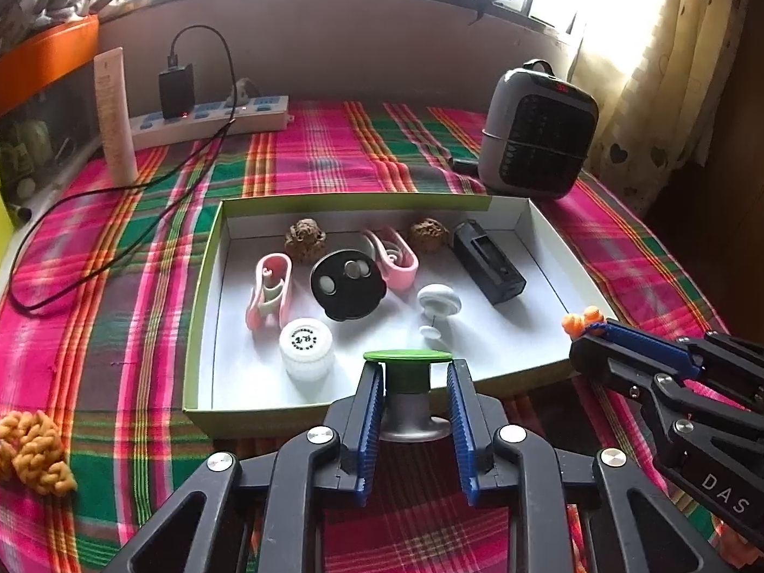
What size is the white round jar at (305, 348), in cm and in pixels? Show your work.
Real size ≈ 3.3 cm
Opposite edges: (303, 318), (309, 384)
Apparent size = sqrt((309 - 303)^2 + (384 - 318)^2) = 66 px
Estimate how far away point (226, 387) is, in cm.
14.5
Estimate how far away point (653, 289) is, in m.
0.282
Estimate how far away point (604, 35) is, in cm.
47.8
